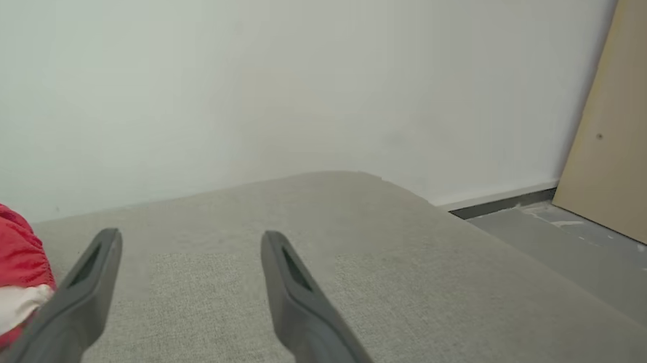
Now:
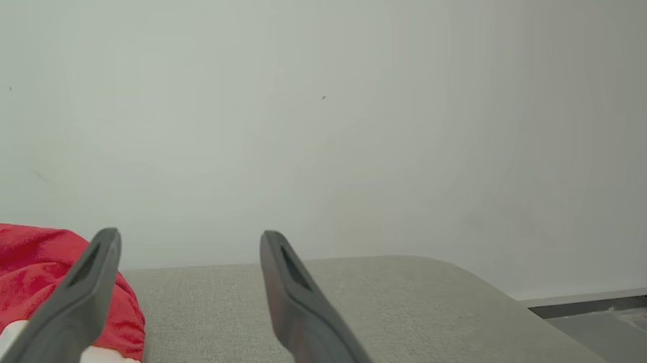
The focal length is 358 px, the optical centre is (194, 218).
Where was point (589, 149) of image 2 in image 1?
[491, 58]
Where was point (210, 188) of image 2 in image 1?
[138, 130]
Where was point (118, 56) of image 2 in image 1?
out of view
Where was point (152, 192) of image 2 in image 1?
[78, 140]
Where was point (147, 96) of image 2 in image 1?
[56, 36]
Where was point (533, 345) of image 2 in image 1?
[425, 227]
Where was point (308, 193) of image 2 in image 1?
[236, 125]
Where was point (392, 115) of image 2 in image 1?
[308, 38]
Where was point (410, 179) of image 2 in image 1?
[330, 102]
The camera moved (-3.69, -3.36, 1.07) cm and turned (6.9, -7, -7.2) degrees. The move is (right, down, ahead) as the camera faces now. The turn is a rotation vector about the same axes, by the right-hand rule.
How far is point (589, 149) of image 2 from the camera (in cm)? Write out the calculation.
Same point in image 1: (491, 58)
Lens distortion: too large to triangulate
Depth by eye ≈ 70.9 cm
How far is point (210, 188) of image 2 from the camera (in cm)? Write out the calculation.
Same point in image 1: (138, 130)
Lens distortion: small
Corrected for the turn = (138, 130) rotated by (-6.9, 7, 7.2) degrees = (191, 172)
Parallax in x = 191 − 210 = -19 px
Pixels from centre = 191 − 194 = -3 px
Depth = (focal length × move right − pixels from centre × move ahead) / parallax = (358 × (-3.69) − (-3) × 1.07) / (-19) = (-1321.02 − (-3.21)) / (-19) = -1317.81 / (-19) = 69.4 cm
